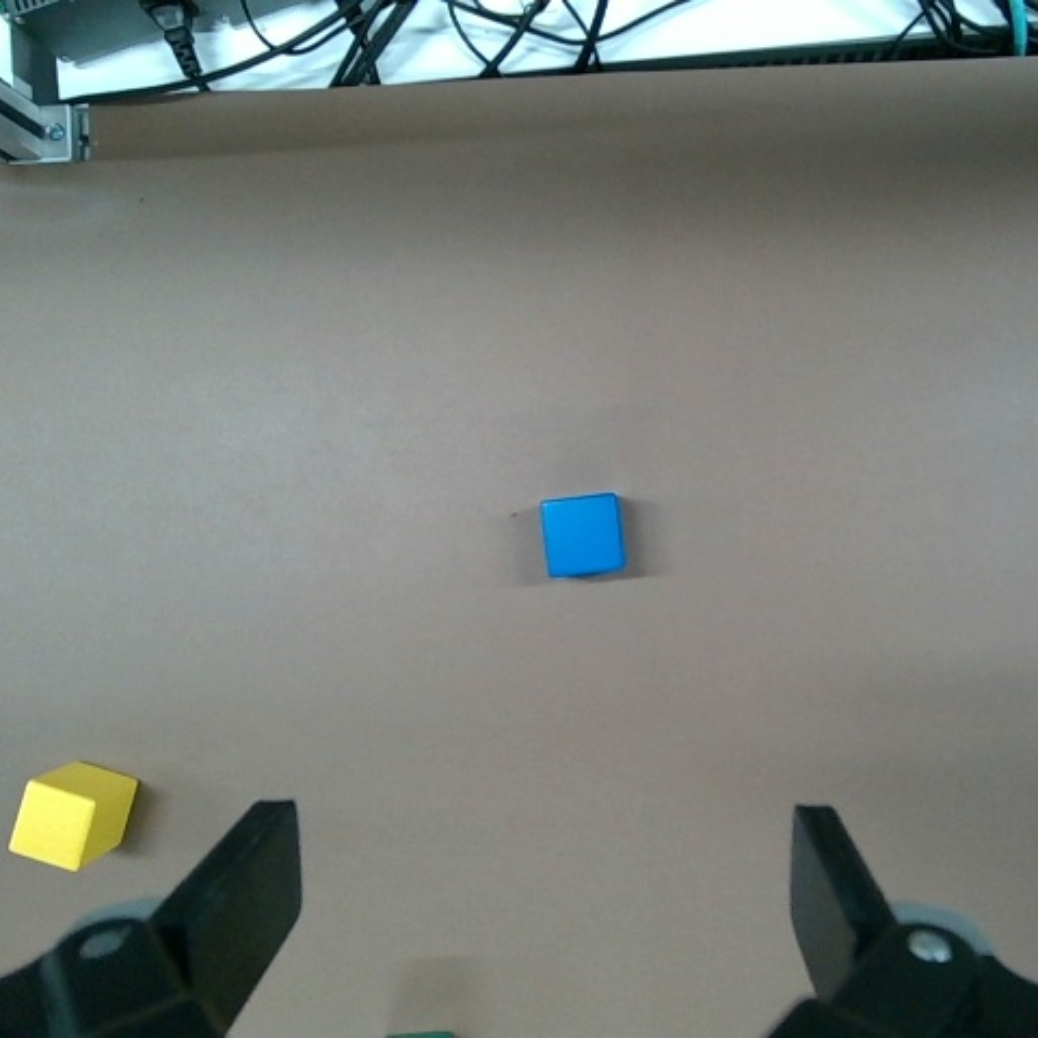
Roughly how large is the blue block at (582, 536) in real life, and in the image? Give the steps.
Actual span ≈ 4.8 cm
Edges: (546, 541), (621, 531)
Apparent span = √((621 − 546)² + (541 − 531)²) = 76 px
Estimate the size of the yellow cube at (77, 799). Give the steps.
Actual span ≈ 6.9 cm
Edges: (57, 866), (89, 763)
Apparent span = √((89 − 57)² + (866 − 763)²) = 108 px
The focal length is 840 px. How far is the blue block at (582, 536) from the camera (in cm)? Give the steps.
Distance = focal length × actual span ÷ apparent span = 840 × 4.8 ÷ 76 = 53.1 cm
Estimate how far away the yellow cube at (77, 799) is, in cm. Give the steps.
Distance = focal length × actual span ÷ apparent span = 840 × 6.9 ÷ 108 = 53.7 cm
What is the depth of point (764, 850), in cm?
58.1
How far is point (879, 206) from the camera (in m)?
0.576
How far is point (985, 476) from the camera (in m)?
0.574
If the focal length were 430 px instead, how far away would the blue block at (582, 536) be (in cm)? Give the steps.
Distance = focal length × actual span ÷ apparent span = 430 × 4.8 ÷ 76 = 27.2 cm
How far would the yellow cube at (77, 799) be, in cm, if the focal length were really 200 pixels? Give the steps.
Distance = focal length × actual span ÷ apparent span = 200 × 6.9 ÷ 108 = 12.8 cm
